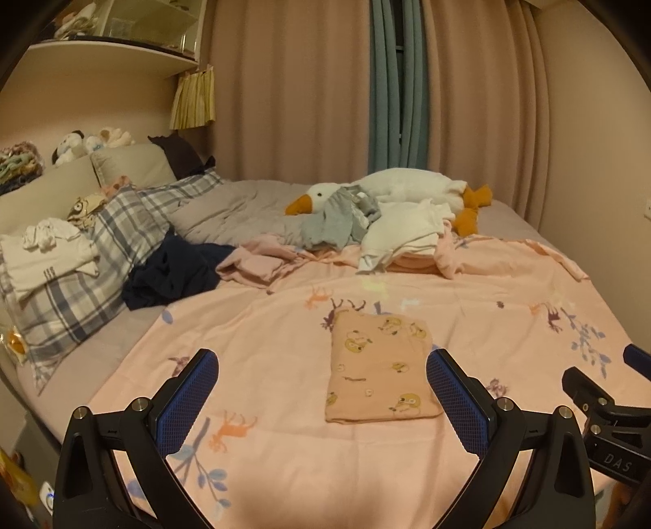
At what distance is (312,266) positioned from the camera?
730mm

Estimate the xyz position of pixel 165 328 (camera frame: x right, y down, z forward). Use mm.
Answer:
(-354, 109, 473)

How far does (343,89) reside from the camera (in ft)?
3.69

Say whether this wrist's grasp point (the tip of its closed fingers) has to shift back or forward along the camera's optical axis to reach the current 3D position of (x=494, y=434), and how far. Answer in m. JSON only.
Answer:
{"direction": "back", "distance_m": 0.078}

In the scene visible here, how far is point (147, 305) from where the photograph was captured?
52.9cm

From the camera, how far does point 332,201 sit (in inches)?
32.51

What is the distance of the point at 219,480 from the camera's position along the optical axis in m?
0.22

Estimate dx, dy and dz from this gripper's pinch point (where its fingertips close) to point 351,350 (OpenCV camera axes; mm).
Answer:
(44, 83, 271)

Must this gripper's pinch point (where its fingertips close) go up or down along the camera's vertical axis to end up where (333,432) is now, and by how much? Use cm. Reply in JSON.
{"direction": "down", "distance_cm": 17.4}

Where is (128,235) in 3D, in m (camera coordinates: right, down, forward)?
(-0.592, -0.132, 0.581)

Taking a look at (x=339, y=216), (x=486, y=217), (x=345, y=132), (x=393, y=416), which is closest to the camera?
(x=393, y=416)

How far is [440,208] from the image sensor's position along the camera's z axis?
0.67 metres

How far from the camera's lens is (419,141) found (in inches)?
46.92

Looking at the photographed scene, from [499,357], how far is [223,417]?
50.1cm

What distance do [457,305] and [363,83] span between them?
127.3cm

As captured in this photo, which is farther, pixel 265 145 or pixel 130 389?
pixel 265 145

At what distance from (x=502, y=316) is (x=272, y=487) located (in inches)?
23.00

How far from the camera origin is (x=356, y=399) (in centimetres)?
33.1

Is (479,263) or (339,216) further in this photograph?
(339,216)

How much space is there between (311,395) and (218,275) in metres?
0.44

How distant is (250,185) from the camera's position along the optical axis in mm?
1259

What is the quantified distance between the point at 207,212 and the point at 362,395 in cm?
83.9

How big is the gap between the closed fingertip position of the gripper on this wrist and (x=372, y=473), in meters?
0.24

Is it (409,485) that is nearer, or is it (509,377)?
(409,485)

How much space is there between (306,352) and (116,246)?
1.990 ft

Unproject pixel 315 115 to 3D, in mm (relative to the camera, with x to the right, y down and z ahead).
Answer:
(-56, -948, 1232)

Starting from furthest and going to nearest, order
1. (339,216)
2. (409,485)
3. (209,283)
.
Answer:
(339,216) → (209,283) → (409,485)
